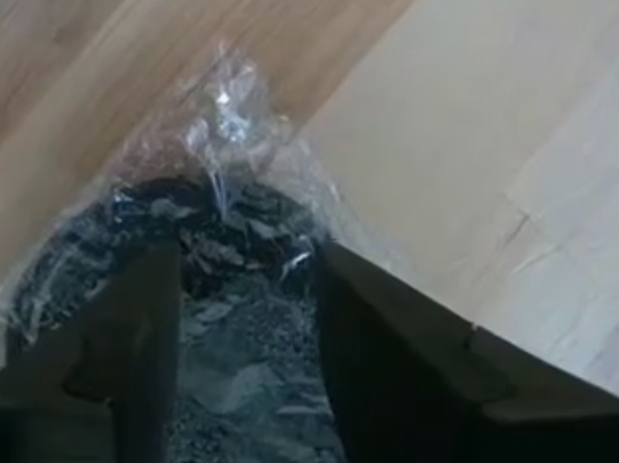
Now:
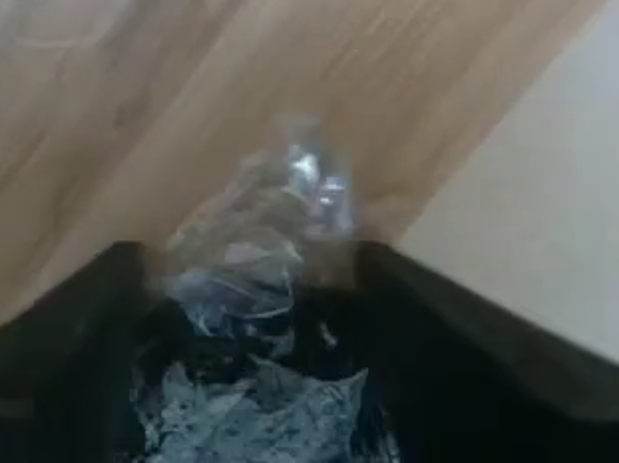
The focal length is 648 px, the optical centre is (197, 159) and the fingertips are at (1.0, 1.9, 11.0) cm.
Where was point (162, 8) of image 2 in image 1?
out of view
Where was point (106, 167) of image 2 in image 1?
[47, 76]
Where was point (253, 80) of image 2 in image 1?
[174, 10]
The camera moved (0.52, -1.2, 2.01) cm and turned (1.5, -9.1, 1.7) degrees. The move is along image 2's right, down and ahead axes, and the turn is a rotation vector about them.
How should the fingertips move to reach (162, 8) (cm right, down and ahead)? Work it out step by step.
Same point in image 1: out of view, so can't triangulate
Depth: about 9.3 cm
Right of the camera = (x - centre x) * depth / focal length = (162 - 197) * 9.3 / 648 = -0.5 cm
Down from the camera = (y - centre y) * depth / focal length = (8 - 159) * 9.3 / 648 = -2.2 cm
From the fingertips = (right, down, depth) - fingertips = (-0.5, -2.2, 9.3) - (1.0, 1.9, 11.0) = (-1.5, -4.1, -1.7) cm
Is that point where the fingertips would close? no
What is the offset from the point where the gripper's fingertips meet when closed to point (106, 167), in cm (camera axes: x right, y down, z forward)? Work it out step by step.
Same point in image 1: (47, 76)
Lens distortion: small
With the camera's turn undone = (47, 76) rotated by (-1.5, 9.1, -1.7) degrees = (151, 98)
Parallax in y = 98 - 167 = -69 px
Pixels from centre = 98 - 159 = -61 px
Depth = (focal length * move down - pixels from centre * move ahead) / parallax = (648 * (-1.2) - (-61) * 2.01) / (-69) = (-777.6 - (-122.61)) / (-69) = -654.99 / (-69) = 9.5 cm
Right of the camera = (x - centre x) * depth / focal length = (106 - 197) * 9.5 / 648 = -1.3 cm
Down from the camera = (y - centre y) * depth / focal length = (167 - 159) * 9.5 / 648 = 0.1 cm
From the fingertips = (right, down, depth) - fingertips = (-1.3, 0.1, 9.5) - (1.0, 1.9, 11.0) = (-2.3, -1.8, -1.5) cm
Is that point where the fingertips would close? no
